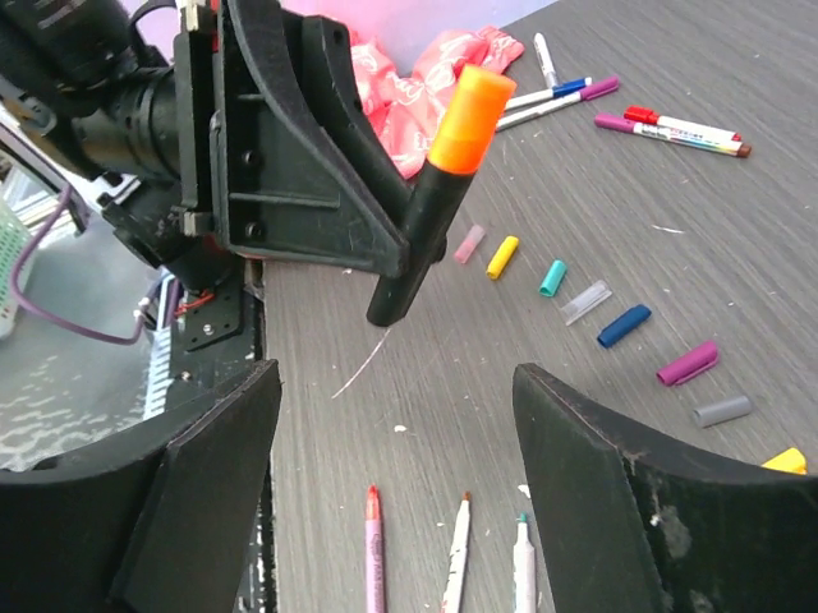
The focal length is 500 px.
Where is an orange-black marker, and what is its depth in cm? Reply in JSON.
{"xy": [464, 137], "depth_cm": 16.6}
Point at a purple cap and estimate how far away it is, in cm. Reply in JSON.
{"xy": [606, 86], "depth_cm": 52.1}
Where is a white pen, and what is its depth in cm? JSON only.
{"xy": [524, 549], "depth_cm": 30.8}
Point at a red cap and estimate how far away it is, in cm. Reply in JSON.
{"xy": [634, 114], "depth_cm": 47.9}
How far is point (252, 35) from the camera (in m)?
0.18
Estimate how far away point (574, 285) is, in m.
0.41
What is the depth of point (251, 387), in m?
0.12
